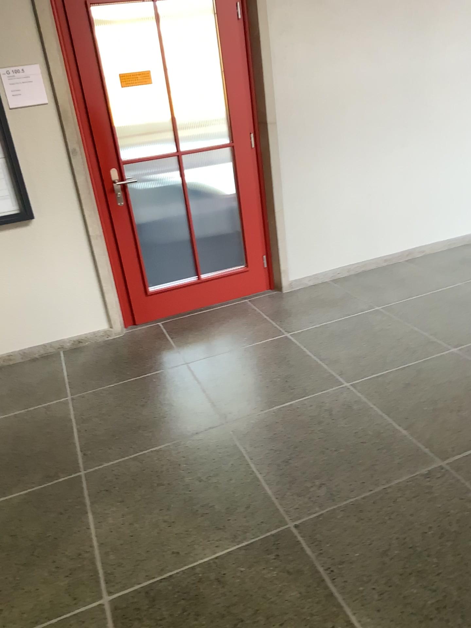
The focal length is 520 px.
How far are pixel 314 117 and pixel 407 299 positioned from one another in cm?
141

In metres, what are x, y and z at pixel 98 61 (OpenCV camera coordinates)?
(-0.81, -1.47, 3.05)

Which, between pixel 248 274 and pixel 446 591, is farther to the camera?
pixel 248 274

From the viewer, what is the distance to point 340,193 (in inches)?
154

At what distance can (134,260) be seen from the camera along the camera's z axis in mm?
3539

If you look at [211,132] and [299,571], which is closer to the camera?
[299,571]

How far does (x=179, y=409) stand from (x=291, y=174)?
1.92 metres

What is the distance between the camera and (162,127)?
3303mm

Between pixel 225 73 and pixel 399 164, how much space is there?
1.53 meters

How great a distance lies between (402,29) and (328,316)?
6.86 feet

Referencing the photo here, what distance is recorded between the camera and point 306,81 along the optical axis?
3504 millimetres

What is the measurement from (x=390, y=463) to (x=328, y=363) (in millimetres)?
867

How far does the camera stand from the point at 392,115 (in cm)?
383

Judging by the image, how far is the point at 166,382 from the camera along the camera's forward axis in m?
2.93

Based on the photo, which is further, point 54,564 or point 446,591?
point 54,564

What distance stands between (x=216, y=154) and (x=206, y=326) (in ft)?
3.82

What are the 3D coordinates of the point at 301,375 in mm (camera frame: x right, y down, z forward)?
(358, 347, 2850)

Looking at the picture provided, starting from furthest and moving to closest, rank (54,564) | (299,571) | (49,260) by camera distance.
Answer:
1. (49,260)
2. (54,564)
3. (299,571)

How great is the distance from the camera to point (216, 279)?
3824 mm

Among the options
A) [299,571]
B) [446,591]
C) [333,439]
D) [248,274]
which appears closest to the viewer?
[446,591]

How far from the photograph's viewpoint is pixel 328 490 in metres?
2.03

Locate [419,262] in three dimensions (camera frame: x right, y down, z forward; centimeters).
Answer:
(147, -40, 416)

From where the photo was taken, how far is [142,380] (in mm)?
2982
